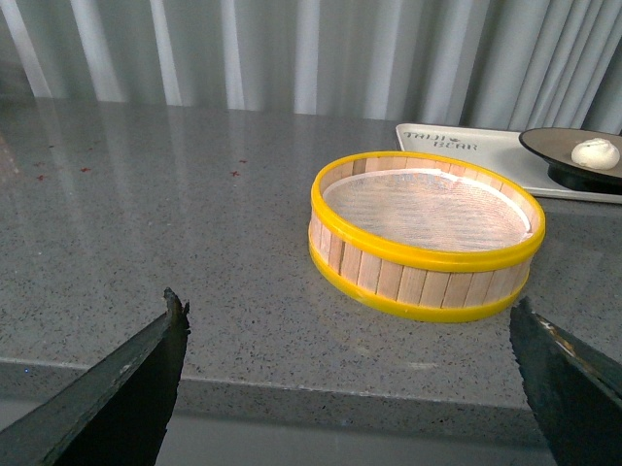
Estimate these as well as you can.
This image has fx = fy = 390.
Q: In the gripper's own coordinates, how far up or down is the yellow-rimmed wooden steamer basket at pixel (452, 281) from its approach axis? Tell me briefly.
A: Move 10.5 cm down.
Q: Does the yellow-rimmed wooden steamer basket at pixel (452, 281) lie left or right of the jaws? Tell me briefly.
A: Right, judging by the image.
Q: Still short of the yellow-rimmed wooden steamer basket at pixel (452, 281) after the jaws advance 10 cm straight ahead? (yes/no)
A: Yes.
